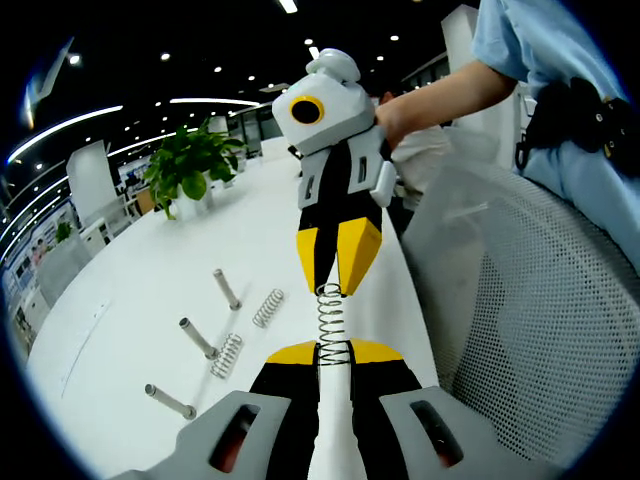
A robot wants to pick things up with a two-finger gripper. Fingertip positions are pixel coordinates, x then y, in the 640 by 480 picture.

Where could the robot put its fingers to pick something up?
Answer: [[183, 335], [216, 345]]

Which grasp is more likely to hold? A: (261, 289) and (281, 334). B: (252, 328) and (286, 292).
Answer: B

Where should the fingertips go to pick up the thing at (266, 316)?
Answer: [[258, 305], [281, 313]]

